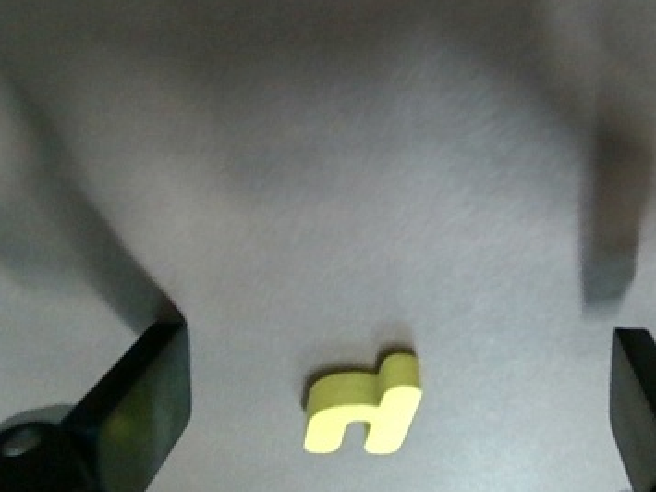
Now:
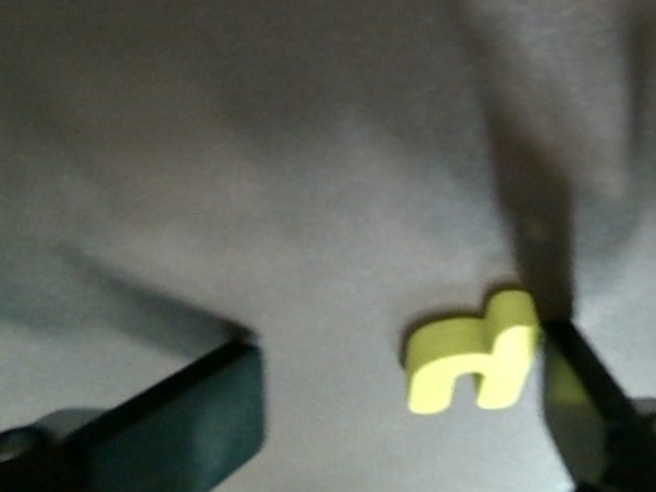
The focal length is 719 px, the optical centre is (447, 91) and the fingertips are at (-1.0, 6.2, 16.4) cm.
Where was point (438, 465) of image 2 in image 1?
out of view
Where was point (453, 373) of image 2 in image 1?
[346, 420]
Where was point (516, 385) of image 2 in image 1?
[399, 437]
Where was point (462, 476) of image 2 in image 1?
out of view
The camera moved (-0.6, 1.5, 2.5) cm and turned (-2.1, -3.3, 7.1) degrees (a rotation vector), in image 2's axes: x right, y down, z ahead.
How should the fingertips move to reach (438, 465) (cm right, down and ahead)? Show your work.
Same point in image 1: out of view, so can't triangulate
Estimated depth ≈ 18.9 cm
Right of the camera = (x − centre x) × depth / focal length = (438 − 447) × 18.9 / 719 = -0.2 cm
Down from the camera = (y − centre y) × depth / focal length = (465 − 91) × 18.9 / 719 = 9.8 cm
Offset = (right, down, depth) − fingertips = (-0.2, 9.8, 18.9) − (-1.0, 6.2, 16.4) = (0.8, 3.6, 2.5) cm
Would closing now pinch that exact spot? no
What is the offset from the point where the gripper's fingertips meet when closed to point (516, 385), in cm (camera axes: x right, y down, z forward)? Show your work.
Same point in image 1: (399, 437)
Lens distortion: small
Without the rotation = (399, 437) rotated by (2.1, 3.3, -7.1) degrees = (482, 406)
Disparity in x = 482 − 516 = -34 px
Pixels from centre = 482 − 447 = 35 px
Depth = (focal length × move right − pixels from centre × move ahead) / disparity = (719 × (-0.6) − 35 × 2.5) / (-34) = (-431.4 − 87.5) / (-34) = -518.9 / (-34) = 15.3 cm
Right of the camera = (x − centre x) × depth / focal length = (516 − 447) × 15.3 / 719 = 1.5 cm
Down from the camera = (y − centre y) × depth / focal length = (385 − 91) × 15.3 / 719 = 6.3 cm
Offset = (right, down, depth) − fingertips = (1.5, 6.3, 15.3) − (-1.0, 6.2, 16.4) = (2.5, 0.1, -1.1) cm
Would closing now pinch that exact spot? maybe
